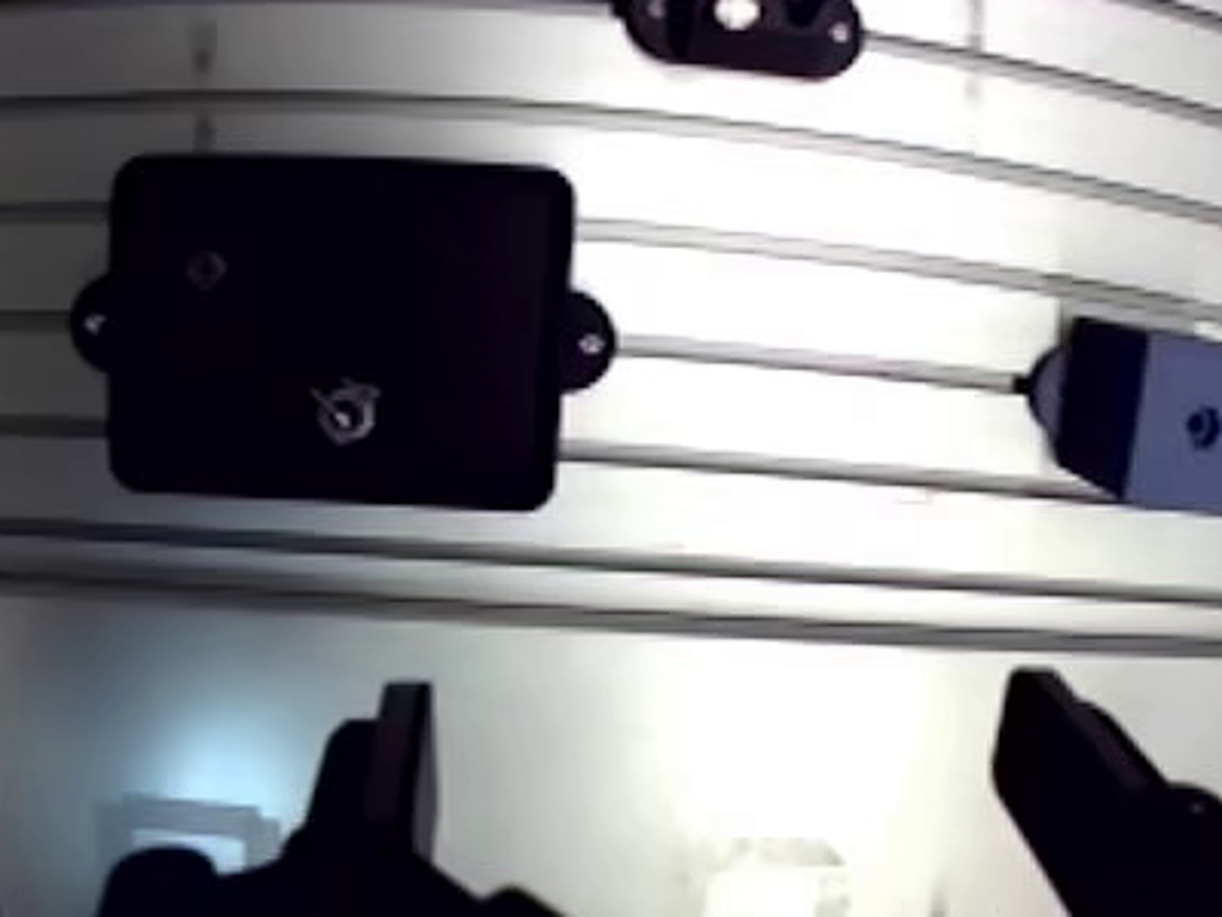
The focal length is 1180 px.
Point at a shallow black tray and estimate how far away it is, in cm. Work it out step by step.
Location: (239, 255)
Edges: (332, 499), (350, 157)
Size in pixels = √((350 - 332)² + (499 - 157)²) = 342 px
Physical size ≈ 15.1 cm
Depth = focal length × physical size / size in pixels = 1180 × 15.1 / 342 = 52.1 cm
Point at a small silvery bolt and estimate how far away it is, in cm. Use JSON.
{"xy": [346, 414], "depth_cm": 50.9}
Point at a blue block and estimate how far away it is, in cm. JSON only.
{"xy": [1168, 414], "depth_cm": 45.2}
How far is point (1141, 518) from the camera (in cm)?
53.8
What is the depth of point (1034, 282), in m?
0.510
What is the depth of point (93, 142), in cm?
47.9
